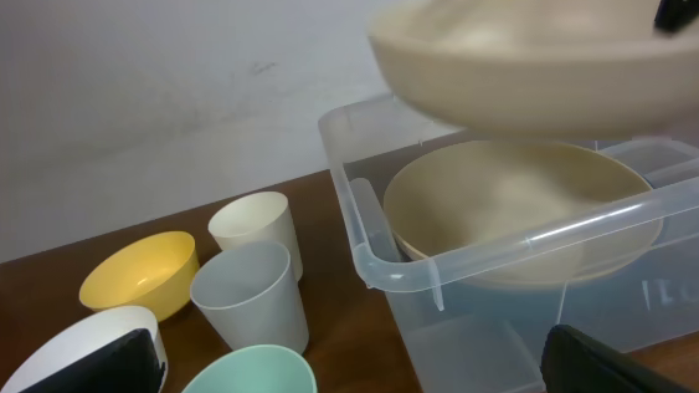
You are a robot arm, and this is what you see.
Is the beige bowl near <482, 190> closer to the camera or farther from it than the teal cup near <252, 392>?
Farther

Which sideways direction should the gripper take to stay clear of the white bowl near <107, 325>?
Right

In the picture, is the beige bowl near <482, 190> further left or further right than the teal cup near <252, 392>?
Right

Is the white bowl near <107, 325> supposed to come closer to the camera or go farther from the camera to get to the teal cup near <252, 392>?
Closer

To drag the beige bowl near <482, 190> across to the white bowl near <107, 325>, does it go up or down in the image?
Down

